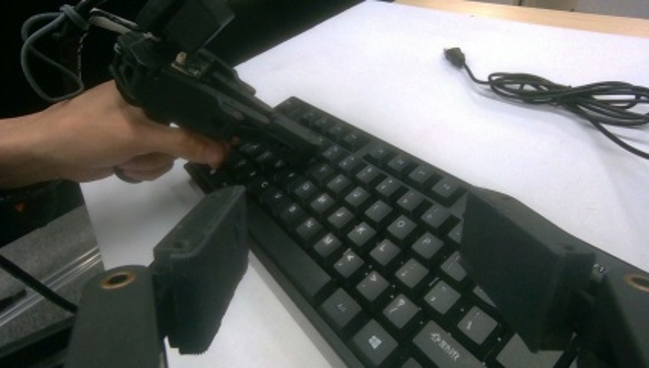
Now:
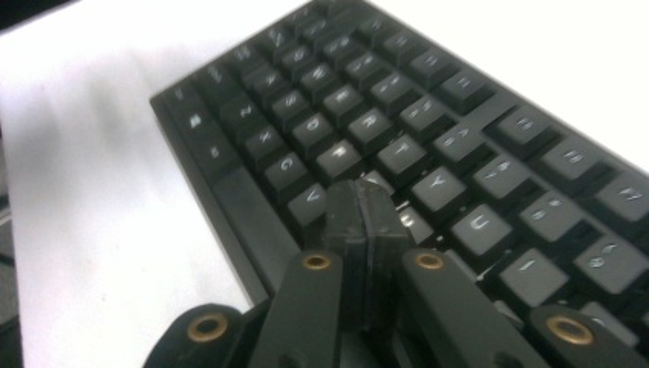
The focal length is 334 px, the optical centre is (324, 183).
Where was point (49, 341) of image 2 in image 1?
hidden
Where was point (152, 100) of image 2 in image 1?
[185, 165]
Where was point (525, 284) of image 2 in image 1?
[374, 213]
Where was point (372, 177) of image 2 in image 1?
[308, 183]
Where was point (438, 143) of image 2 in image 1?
[339, 164]
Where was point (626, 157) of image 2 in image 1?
[441, 164]
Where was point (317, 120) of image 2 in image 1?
[280, 162]
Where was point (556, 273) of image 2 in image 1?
[388, 207]
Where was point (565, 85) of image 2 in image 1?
[415, 135]
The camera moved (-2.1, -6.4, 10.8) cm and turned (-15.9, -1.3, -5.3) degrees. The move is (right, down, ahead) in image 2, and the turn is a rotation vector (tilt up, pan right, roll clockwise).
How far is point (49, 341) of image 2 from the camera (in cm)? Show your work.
Match in image 1: hidden, so can't triangulate
Estimated depth ~ 13.3 cm
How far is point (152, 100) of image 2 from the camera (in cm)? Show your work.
Match in image 1: (185, 165)
Lens distortion: small
Without the rotation = (185, 165) rotated by (15.9, 1.3, 5.3) degrees = (192, 55)
Parallax in y = 55 - 100 = -45 px
Pixels from centre = 55 - 183 = -128 px
Depth = (focal length * move down - pixels from centre * move ahead) / parallax = (334 * (-6.4) - (-128) * 10.8) / (-45) = (-2137.6 - (-1382.4)) / (-45) = -755.2 / (-45) = 16.8 cm
